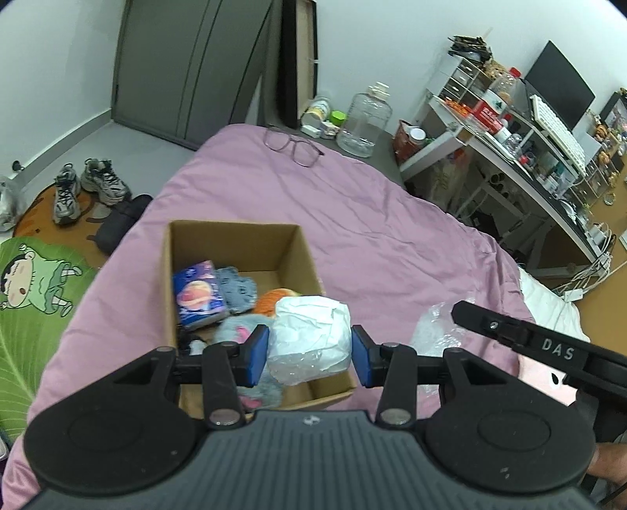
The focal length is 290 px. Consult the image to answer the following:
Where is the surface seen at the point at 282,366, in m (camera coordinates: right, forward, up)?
(-0.013, 0.130, -0.049)

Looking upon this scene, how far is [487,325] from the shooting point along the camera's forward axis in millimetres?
138

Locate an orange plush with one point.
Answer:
(274, 298)

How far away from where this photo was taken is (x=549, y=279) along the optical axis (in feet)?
3.346

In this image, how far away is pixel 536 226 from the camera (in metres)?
1.185

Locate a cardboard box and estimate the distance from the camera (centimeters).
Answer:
[235, 239], 32.5 centimeters

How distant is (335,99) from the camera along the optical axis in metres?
1.023

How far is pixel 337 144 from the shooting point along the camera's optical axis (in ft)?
2.655

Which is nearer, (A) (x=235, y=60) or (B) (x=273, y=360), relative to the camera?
(B) (x=273, y=360)

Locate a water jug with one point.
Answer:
[364,118]

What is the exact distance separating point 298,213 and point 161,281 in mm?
261

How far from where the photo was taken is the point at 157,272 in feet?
1.072

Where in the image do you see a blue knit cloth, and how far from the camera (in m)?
(237,290), 0.333 m

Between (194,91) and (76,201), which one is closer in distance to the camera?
(76,201)

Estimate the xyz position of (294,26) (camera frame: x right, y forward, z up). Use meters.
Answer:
(-0.042, 0.569, 0.601)

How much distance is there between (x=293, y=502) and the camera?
3.7 centimetres

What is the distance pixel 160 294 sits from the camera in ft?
1.022

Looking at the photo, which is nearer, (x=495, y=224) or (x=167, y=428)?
(x=167, y=428)

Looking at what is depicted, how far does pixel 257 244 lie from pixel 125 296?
173 millimetres

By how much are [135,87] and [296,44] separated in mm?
980

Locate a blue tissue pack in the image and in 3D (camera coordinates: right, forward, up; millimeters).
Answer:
(198, 298), at (-122, 299, -40)

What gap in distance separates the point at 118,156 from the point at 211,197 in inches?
39.51

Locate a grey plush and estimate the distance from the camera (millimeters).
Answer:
(235, 334), 269 millimeters
